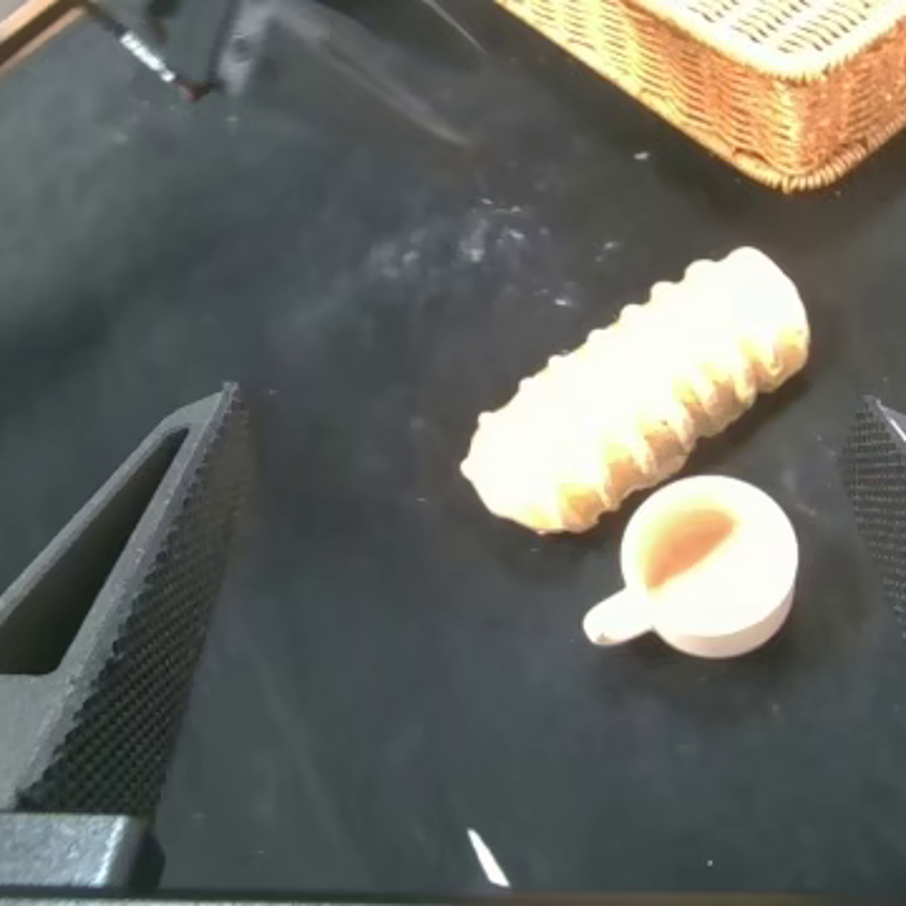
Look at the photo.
What is the direct line distance between the small cup located at (x=710, y=542) and the ridged orange-and-white bread roll located at (x=600, y=426)?
1. 2.3 in
2. 1.1 in
1.
What's the minimum gripper opening that fits around the ridged orange-and-white bread roll?
1. 10.0 in
2. 1.3 in
3. 2.5 in
4. 5.0 in
3.
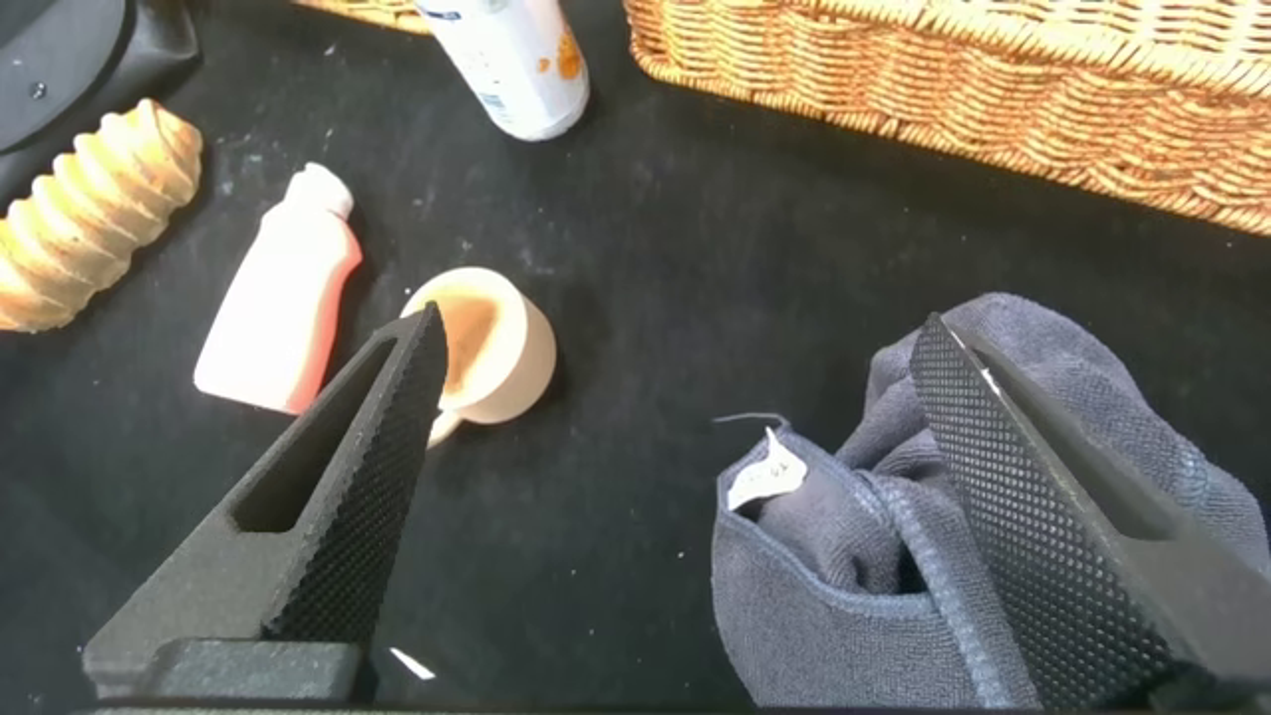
What is the direct line distance between the wicker basket located at (x=1101, y=96) and the bottle located at (x=267, y=348)?
1. 5.9 in
2. 12.6 in
2.
